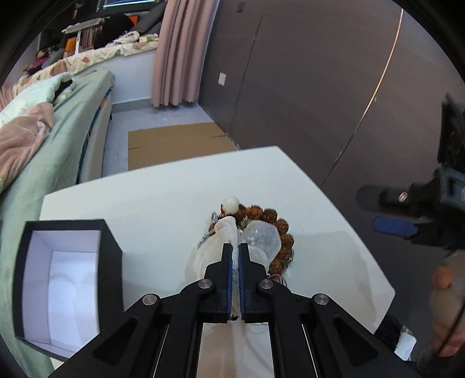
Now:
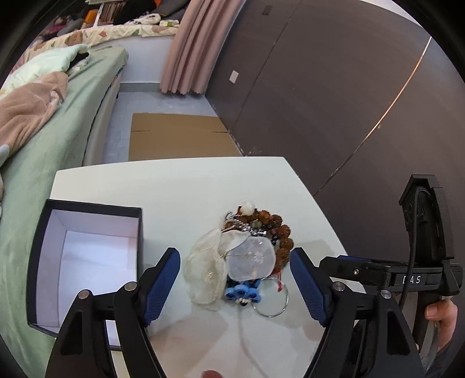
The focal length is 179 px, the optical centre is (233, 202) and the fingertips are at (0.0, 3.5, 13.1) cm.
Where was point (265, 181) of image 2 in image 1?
[258, 174]
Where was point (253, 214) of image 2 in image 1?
[240, 212]
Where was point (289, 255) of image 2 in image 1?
[290, 254]
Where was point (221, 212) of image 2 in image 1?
[207, 216]
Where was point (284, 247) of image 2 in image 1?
[282, 246]
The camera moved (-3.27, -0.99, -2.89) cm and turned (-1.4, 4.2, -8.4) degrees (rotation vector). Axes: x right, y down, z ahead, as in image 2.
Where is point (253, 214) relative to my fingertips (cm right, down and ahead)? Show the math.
Same point in image 1: (240, 212)
Lens distortion: small
Without the rotation = (240, 212) rotated by (1.4, -4.2, 8.4) degrees = (226, 208)
Parallax in x = 226 - 253 = -27 px
Pixels from centre = 226 - 233 = -7 px
Depth = (focal length × move right - pixels from centre × move ahead) / parallax = (179 × (-3.27) - (-7) × (-2.89)) / (-27) = (-585.33 - 20.23) / (-27) = -605.56 / (-27) = 22.4 cm
Right of the camera = (x - centre x) × depth / focal length = (253 - 233) × 22.4 / 179 = 2.5 cm
Down from the camera = (y - centre y) × depth / focal length = (214 - 202) × 22.4 / 179 = 1.5 cm
Offset = (right, down, depth) - fingertips = (2.5, 1.5, 22.4) - (0.0, 3.5, 13.1) = (2.5, -2.0, 9.3) cm
Is that point where the fingertips would close? no
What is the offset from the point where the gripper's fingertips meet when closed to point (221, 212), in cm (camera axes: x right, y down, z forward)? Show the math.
Same point in image 1: (207, 216)
Lens distortion: small
Without the rotation = (207, 216) rotated by (1.4, -4.2, 8.4) degrees = (192, 207)
Parallax in x = 192 - 221 = -29 px
Pixels from centre = 192 - 233 = -41 px
Depth = (focal length × move right - pixels from centre × move ahead) / parallax = (179 × (-3.27) - (-41) × (-2.89)) / (-29) = (-585.33 - 118.49) / (-29) = -703.82 / (-29) = 24.3 cm
Right of the camera = (x - centre x) × depth / focal length = (221 - 233) × 24.3 / 179 = -1.6 cm
Down from the camera = (y - centre y) × depth / focal length = (212 - 202) × 24.3 / 179 = 1.4 cm
Offset = (right, down, depth) - fingertips = (-1.6, 1.4, 24.3) - (0.0, 3.5, 13.1) = (-1.6, -2.1, 11.2) cm
Is that point where the fingertips would close? no
